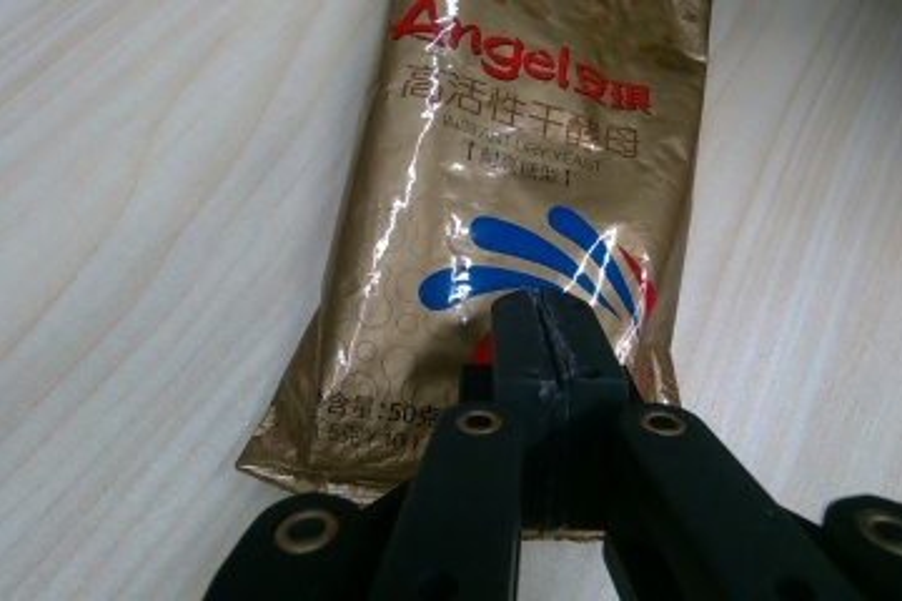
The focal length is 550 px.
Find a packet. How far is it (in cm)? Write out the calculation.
Pixel: (519, 191)
Opposite edges: (336, 234), (680, 262)
Span in the image = √((680 − 336)² + (262 − 234)²) = 345 px
True span ≈ 8.1 cm
Depth = focal length × true span ÷ span in the image = 550 × 8.1 ÷ 345 = 12.9 cm
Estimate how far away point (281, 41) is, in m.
0.15
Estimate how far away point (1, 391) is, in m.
0.12
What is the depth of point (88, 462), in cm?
11.4
